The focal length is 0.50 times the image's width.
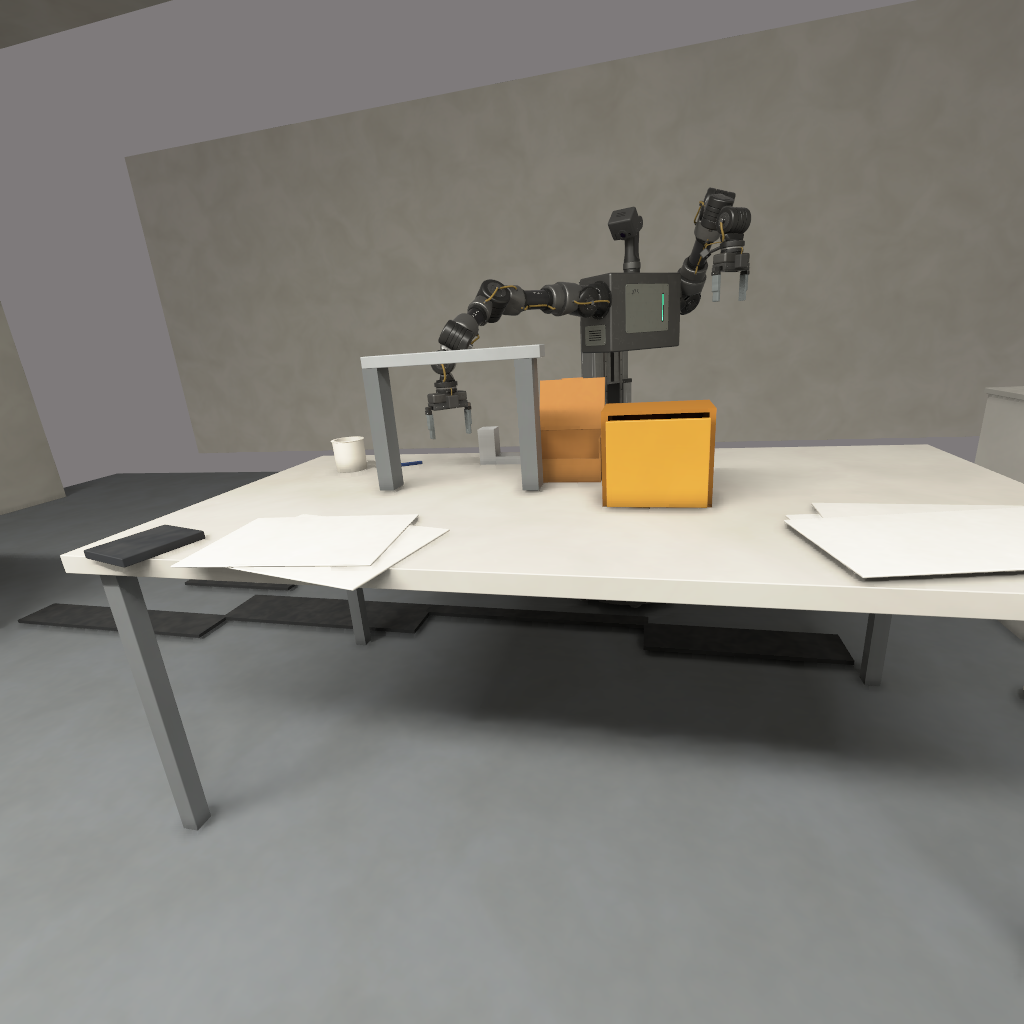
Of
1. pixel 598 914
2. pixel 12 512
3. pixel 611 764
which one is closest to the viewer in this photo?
pixel 598 914

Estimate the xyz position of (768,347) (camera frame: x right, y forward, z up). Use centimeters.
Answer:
(236.9, 492.1, 151.9)

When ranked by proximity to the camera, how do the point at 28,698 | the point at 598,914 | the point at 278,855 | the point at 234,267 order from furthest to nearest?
the point at 234,267, the point at 28,698, the point at 278,855, the point at 598,914

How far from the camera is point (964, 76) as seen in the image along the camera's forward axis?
404.1 cm

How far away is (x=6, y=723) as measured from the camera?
1.767 m

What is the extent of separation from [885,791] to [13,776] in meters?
2.344

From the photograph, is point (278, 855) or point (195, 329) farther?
point (195, 329)

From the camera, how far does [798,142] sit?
14.443 ft

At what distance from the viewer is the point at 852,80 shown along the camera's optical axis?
420.1 centimetres

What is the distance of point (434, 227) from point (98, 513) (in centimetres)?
395.3

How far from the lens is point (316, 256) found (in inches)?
223.34

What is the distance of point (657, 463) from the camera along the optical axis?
106.8cm

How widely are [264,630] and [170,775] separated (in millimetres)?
1023

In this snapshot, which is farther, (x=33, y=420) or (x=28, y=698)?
(x=33, y=420)

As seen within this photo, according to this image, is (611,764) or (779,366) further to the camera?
(779,366)

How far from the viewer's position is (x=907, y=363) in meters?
4.701

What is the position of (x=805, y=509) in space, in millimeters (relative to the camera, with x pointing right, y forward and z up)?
(569, 1033, 5)

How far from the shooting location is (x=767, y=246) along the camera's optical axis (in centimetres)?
467.9

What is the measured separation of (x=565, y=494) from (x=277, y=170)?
6.046 metres

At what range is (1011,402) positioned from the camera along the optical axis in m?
1.878

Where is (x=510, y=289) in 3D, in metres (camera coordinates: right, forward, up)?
(-0.005, 1.682, 0.702)

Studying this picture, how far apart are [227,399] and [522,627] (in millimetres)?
5889

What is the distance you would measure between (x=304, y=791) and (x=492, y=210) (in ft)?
17.091
